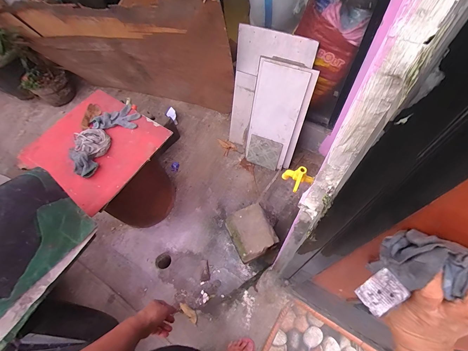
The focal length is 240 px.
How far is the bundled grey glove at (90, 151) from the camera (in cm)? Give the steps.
Edges: (89, 128), (89, 177)
Real span ≈ 17.6 cm
Apparent span = 177 - 128 = 49 px
Depth = focal length · real span / apparent span = 240 · 17.6 / 49 = 86.2 cm
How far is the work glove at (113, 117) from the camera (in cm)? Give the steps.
Edges: (93, 118), (141, 117)
Real span ≈ 18.9 cm
Apparent span = √((141 - 93)² + (118 - 117)²) = 48 px
Depth = focal length · real span / apparent span = 240 · 18.9 / 48 = 94.5 cm
